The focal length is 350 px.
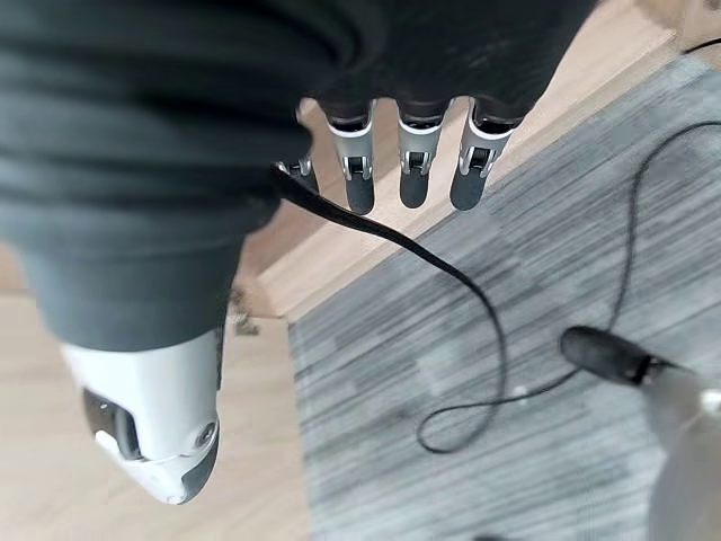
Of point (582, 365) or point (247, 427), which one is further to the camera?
point (247, 427)

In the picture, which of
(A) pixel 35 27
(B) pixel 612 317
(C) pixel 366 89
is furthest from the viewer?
(B) pixel 612 317

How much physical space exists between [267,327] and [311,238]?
20.1 cm

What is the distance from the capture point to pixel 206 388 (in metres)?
0.07

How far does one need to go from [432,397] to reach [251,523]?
35.8 centimetres

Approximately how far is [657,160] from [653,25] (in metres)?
0.19

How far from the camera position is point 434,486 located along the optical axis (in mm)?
619

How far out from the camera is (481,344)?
612mm

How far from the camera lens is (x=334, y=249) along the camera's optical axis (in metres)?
0.70

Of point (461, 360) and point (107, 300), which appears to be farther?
point (461, 360)

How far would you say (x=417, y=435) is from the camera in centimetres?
64.5

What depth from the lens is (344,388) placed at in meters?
0.73

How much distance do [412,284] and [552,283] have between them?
0.23 m

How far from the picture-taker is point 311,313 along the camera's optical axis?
79.0 centimetres

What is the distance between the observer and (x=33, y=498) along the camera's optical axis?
1.138ft

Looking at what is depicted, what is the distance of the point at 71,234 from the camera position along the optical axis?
0.150 ft

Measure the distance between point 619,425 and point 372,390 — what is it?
386mm

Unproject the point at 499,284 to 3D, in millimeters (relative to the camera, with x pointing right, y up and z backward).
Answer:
(272, 4, -611)

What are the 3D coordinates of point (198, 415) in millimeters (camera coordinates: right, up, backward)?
(-27, -24, -67)

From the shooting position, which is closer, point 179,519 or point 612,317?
point 179,519

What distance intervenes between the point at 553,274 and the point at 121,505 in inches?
26.51

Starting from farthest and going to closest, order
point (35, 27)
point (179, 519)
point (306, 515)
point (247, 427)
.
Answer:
point (306, 515)
point (247, 427)
point (179, 519)
point (35, 27)

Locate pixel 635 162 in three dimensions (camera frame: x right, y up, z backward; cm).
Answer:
(44.9, 18.8, -54.0)
